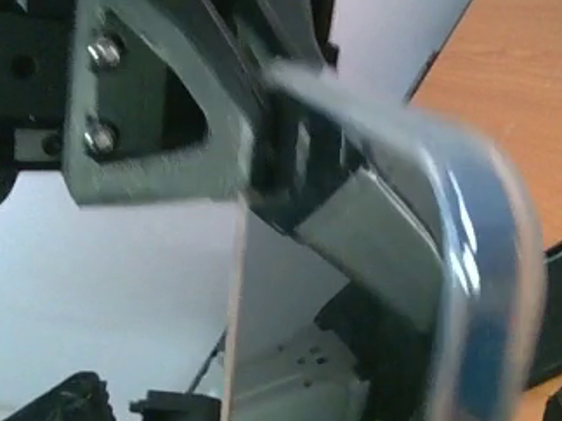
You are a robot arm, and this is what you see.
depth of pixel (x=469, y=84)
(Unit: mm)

585 mm

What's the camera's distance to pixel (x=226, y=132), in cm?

12.3 cm

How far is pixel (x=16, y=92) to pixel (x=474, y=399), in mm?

151 mm

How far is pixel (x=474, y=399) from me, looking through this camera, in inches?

2.8 in

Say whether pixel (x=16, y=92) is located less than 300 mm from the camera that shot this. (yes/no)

yes

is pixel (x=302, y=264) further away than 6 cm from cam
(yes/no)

yes

